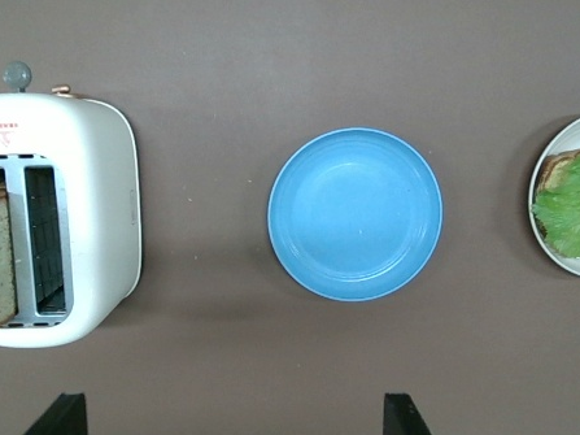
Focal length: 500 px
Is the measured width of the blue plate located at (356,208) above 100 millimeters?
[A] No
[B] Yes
[B]
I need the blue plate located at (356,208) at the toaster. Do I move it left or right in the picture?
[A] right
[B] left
[B]
